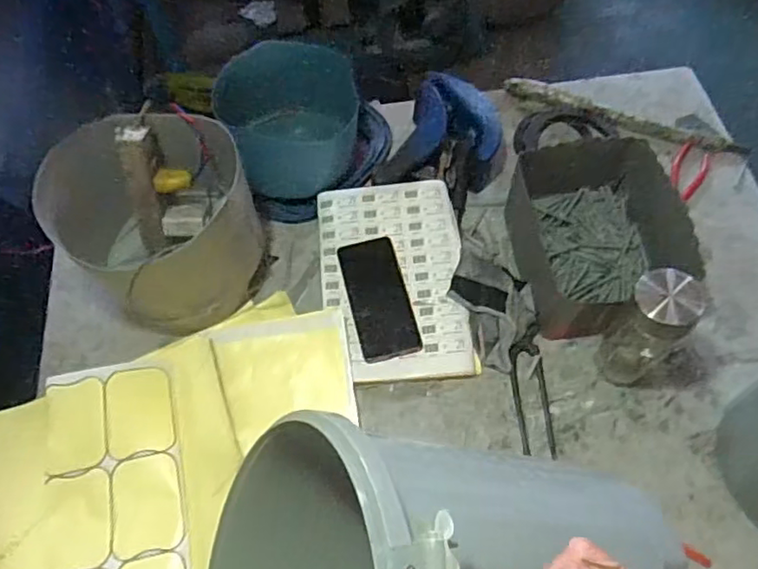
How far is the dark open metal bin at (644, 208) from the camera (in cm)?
80.8
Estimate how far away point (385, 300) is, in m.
0.786
